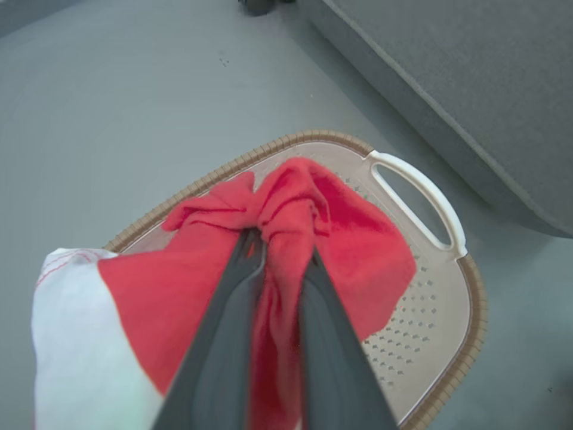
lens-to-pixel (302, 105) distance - 457 millimeters
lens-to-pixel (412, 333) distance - 300 millimeters
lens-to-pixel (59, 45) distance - 434 millimeters
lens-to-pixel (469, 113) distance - 312 millimeters
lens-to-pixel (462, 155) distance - 359 millimeters
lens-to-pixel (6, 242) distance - 343 millimeters
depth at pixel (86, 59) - 433 millimeters
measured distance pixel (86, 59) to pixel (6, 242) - 303 millimeters
